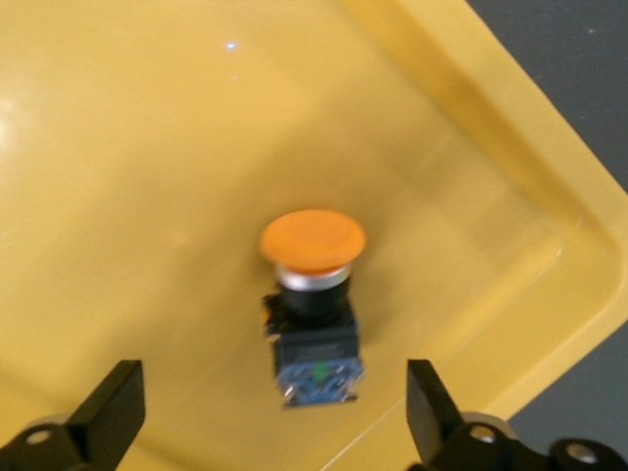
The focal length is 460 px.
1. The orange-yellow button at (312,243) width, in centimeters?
Approx. 3.9 centimeters.
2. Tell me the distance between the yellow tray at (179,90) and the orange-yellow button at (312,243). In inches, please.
Approx. 2.9 inches.
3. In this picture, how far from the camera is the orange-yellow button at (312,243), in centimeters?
Approx. 16.7 centimeters.
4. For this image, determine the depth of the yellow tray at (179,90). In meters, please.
Approx. 0.167 meters.
